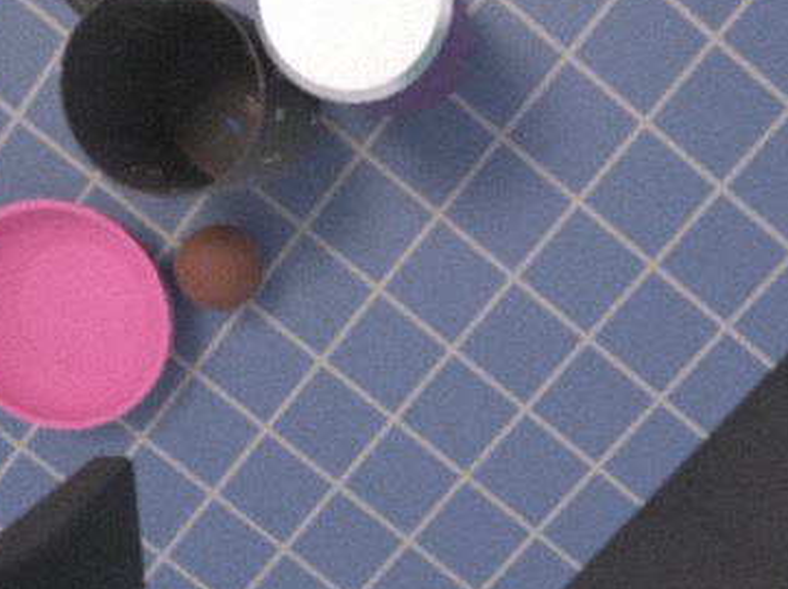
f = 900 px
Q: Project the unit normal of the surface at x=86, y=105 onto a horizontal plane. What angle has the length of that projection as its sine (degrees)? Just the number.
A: 90
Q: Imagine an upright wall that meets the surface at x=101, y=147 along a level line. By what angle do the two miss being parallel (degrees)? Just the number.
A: 0
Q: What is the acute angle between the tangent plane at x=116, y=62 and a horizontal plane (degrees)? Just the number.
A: 90
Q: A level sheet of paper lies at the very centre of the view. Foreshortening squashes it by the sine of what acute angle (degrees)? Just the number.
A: 78
